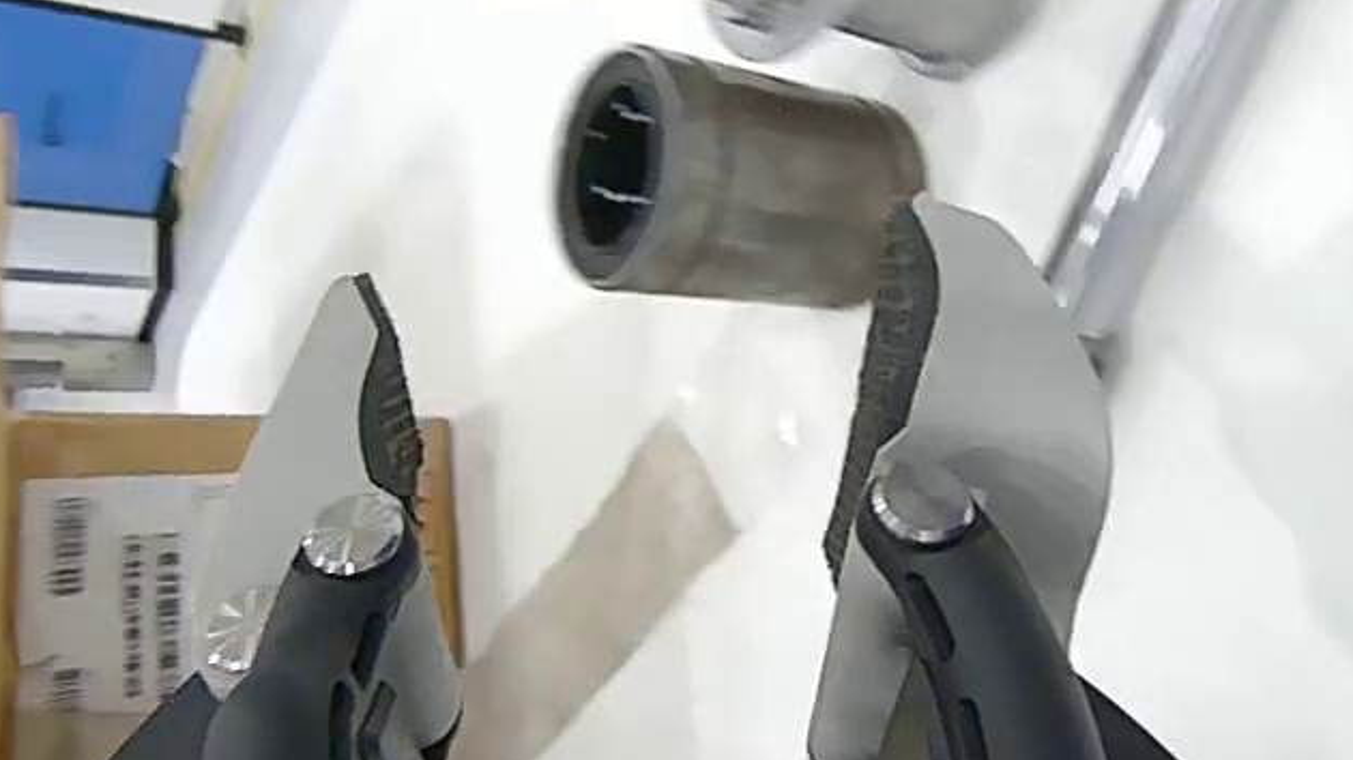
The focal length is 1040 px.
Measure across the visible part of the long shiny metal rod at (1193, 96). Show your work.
True size ≈ 1.8 cm
Opposite edges: (1132, 68), (1229, 113)
Apparent size = √((1229 − 1132)² + (113 − 68)²) = 107 px
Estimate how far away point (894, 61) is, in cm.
24.2
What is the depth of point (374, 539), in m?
0.087
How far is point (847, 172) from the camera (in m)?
0.215
